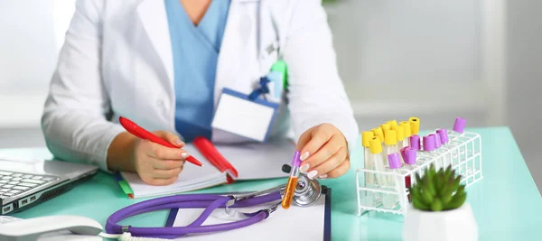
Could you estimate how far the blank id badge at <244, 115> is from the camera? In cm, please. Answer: Looks like 174.4 cm.
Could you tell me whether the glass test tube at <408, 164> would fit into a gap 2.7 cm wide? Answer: yes
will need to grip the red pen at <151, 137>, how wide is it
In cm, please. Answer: Roughly 1.1 cm.
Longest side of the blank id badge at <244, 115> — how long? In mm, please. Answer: 94 mm, roughly.
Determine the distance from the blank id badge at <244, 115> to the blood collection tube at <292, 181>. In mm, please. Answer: Just about 352 mm.
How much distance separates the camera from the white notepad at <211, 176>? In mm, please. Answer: The white notepad at <211, 176> sits about 1573 mm away.
